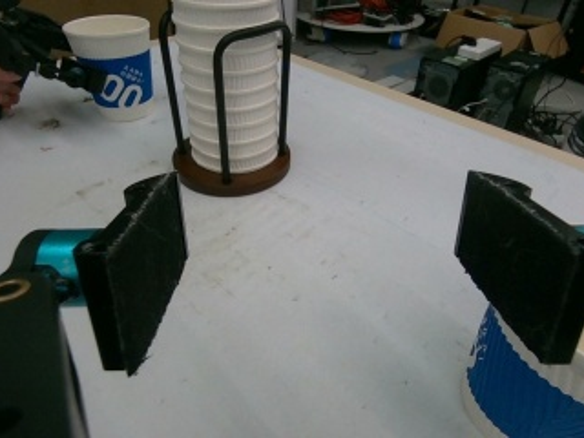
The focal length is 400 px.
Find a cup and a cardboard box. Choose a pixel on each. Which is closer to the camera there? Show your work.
Cup: pixel (108, 39), depth ≈ 37.3 cm
Cardboard box: pixel (528, 31), depth ≈ 207.2 cm
Compare the depths: 37.3 < 207.2
Closer: cup
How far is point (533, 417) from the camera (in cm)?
15.5
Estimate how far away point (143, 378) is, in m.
0.21
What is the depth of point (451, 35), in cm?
238.3
